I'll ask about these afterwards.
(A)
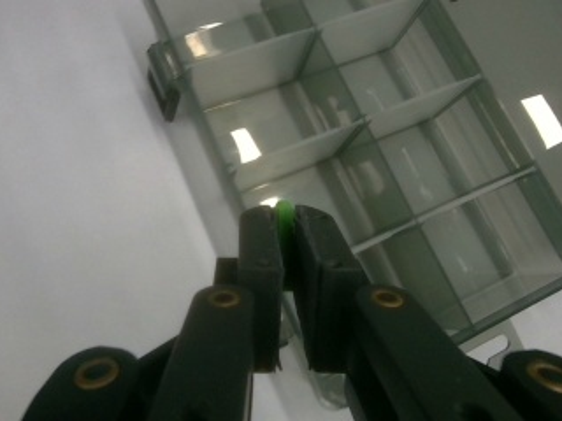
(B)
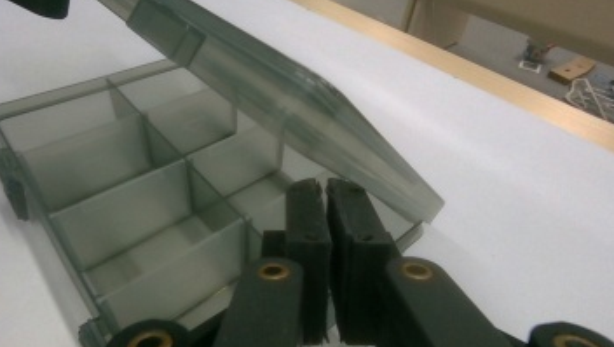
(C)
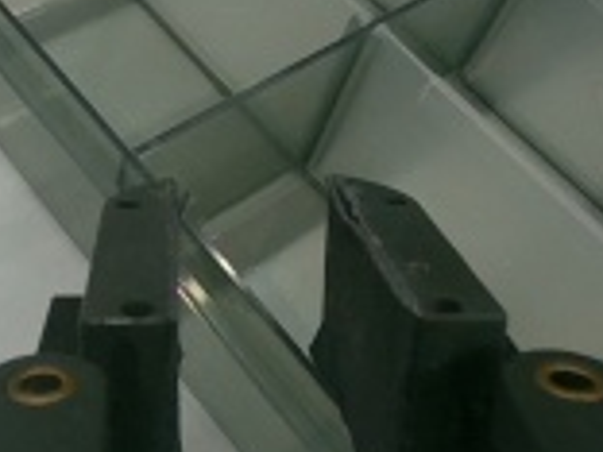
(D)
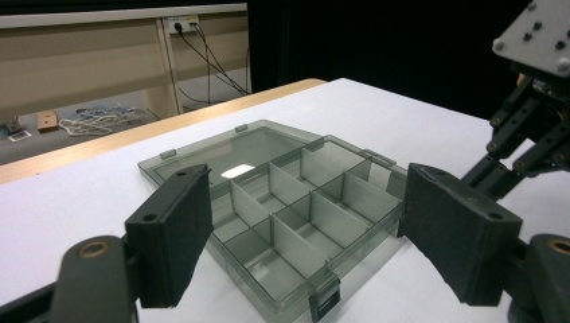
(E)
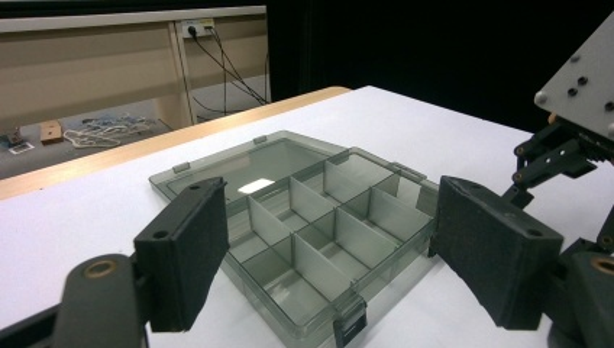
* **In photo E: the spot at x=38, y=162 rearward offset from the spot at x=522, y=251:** 64 inches
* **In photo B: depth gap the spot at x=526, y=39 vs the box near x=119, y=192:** 83 inches
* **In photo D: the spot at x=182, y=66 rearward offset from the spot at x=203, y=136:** 50 inches
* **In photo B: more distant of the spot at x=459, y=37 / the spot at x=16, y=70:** the spot at x=459, y=37
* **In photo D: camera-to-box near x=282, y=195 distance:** 12 inches
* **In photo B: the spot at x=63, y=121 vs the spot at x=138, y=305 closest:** the spot at x=138, y=305
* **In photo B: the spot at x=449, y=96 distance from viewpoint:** 13 inches
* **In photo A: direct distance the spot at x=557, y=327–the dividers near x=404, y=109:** 6 inches
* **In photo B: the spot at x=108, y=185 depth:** 8 inches
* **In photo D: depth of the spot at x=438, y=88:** 40 inches
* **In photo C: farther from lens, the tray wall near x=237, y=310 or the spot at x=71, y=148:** the spot at x=71, y=148
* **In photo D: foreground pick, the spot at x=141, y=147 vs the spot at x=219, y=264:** the spot at x=219, y=264
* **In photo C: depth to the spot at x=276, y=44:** 6 inches
